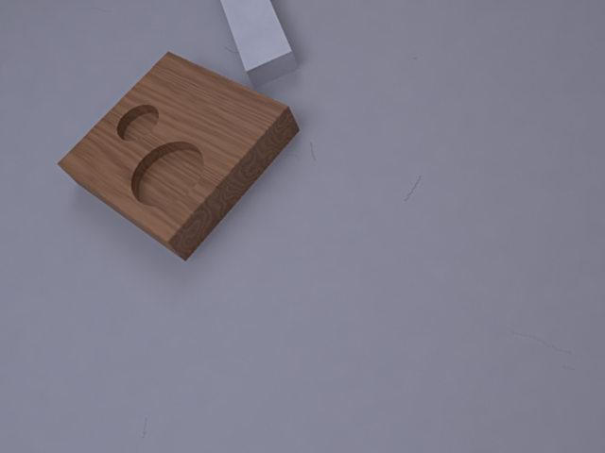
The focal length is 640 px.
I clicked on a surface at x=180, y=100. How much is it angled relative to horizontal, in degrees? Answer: 0 degrees
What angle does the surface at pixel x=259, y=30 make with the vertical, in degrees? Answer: 90 degrees
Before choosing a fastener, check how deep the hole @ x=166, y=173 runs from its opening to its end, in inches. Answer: 0.3 inches
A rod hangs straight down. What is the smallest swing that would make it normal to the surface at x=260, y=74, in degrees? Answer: 90 degrees
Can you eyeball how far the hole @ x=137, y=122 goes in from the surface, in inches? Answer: 0.3 inches
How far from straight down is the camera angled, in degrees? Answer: 36 degrees
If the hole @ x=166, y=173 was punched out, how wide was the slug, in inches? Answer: 1.7 inches
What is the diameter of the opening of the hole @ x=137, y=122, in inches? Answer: 1.1 inches
